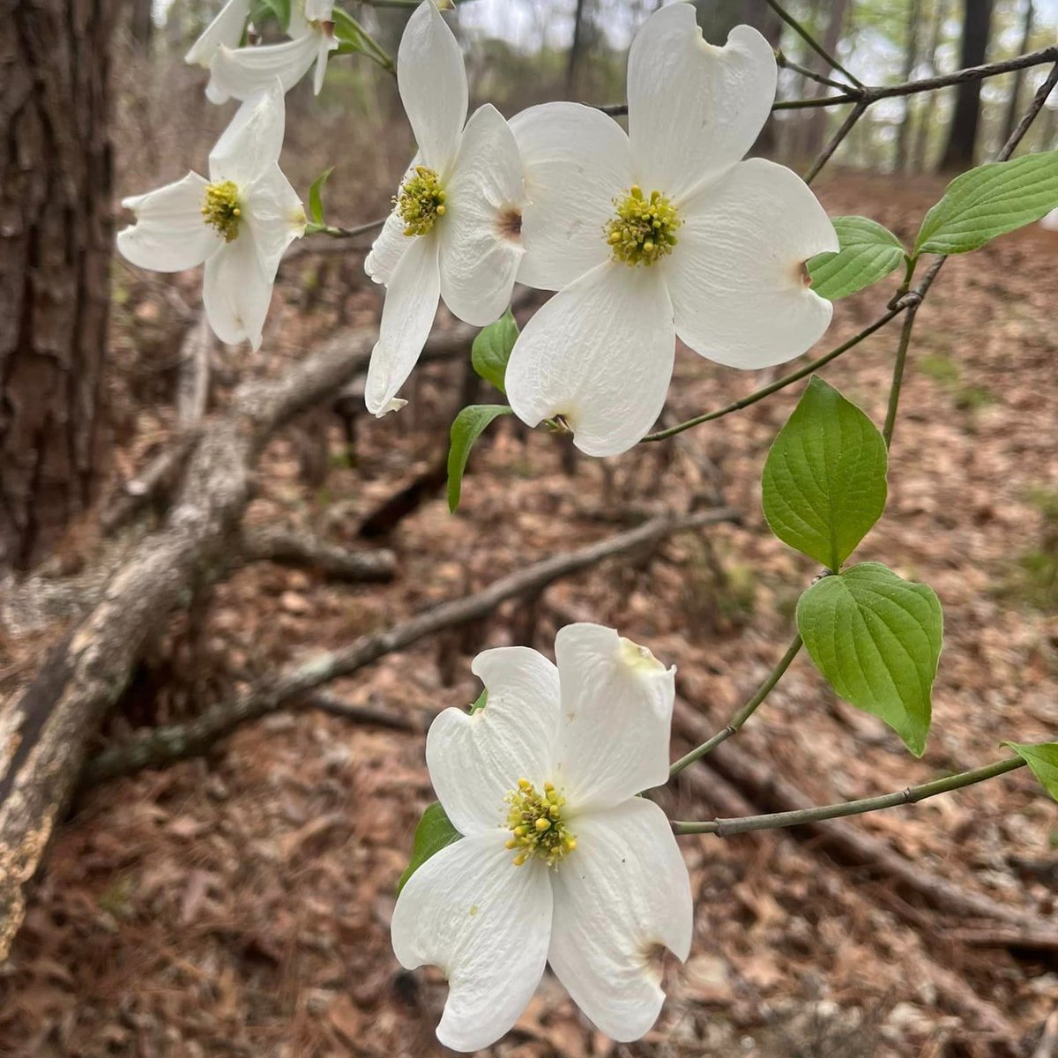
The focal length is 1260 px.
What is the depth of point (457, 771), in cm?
32.7
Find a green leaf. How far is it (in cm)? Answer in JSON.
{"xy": [824, 477], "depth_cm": 32.0}
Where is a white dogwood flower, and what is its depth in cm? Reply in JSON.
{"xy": [226, 221], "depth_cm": 36.9}
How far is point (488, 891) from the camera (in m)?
0.319
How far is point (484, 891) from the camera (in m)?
0.319
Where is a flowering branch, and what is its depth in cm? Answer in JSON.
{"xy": [850, 808], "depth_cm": 31.0}
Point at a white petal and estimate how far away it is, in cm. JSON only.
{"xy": [621, 916], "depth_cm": 30.0}
